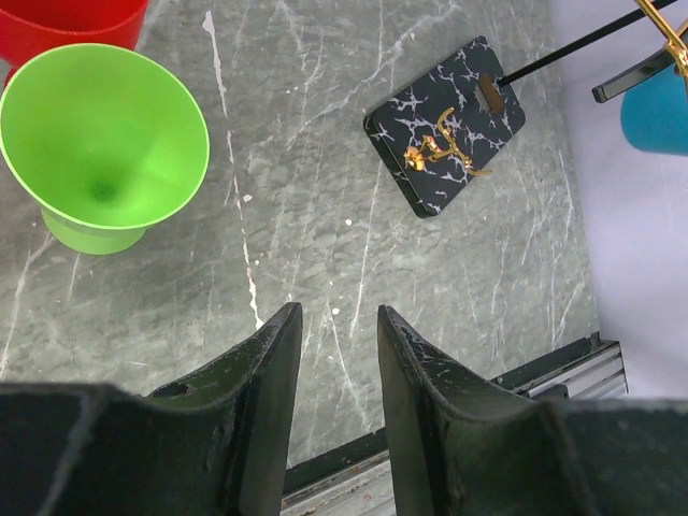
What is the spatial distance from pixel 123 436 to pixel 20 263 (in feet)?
1.088

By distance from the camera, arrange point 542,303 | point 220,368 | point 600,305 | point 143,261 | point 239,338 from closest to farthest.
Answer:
point 220,368 → point 143,261 → point 239,338 → point 542,303 → point 600,305

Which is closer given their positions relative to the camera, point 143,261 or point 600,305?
point 143,261

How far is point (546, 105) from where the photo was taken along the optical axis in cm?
68.0

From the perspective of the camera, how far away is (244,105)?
1.299ft

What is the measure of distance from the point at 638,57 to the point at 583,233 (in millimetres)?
284

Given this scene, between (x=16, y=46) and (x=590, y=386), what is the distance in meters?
0.790

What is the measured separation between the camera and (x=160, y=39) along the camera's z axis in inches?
14.15

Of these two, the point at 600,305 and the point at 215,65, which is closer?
the point at 215,65

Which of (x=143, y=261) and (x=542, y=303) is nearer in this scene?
(x=143, y=261)

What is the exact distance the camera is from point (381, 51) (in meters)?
0.495

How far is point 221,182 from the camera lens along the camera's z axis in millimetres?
378

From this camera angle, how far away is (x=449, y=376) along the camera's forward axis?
0.085 m

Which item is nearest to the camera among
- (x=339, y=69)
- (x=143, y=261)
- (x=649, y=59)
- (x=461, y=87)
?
(x=649, y=59)

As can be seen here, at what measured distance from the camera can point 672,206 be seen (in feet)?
2.085

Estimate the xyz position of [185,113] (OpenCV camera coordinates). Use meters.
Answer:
(-0.081, -0.075, 0.214)

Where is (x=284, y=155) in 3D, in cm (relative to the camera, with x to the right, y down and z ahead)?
(-5.8, -10.4, 41.4)

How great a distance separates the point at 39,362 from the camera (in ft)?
0.969

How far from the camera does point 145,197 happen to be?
27.2cm

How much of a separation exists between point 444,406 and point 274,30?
1.455 feet

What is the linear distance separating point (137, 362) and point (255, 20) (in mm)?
334

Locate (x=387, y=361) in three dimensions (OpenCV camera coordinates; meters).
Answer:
(0.013, 0.030, 0.123)

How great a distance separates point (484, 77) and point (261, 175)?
0.356 m
